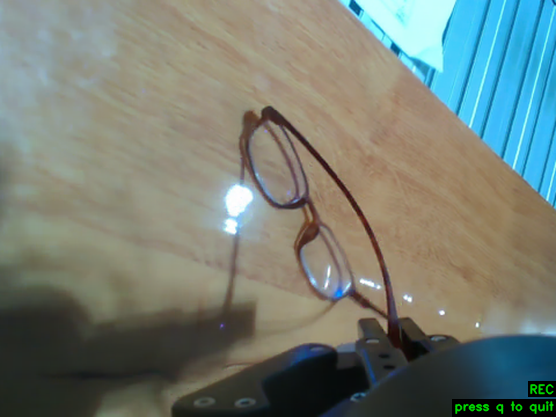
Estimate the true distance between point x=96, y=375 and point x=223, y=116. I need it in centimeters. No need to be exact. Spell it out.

Thirteen centimetres

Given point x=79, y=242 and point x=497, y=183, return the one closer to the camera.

Point x=79, y=242

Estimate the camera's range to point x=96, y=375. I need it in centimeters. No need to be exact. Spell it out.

Twenty-two centimetres

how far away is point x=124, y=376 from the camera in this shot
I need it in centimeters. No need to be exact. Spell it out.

Twenty-three centimetres

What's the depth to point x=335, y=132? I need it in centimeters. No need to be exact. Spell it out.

Thirty-one centimetres

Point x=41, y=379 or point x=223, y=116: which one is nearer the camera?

Point x=41, y=379

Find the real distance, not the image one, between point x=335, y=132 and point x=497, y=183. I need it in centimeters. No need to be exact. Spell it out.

Twenty-two centimetres

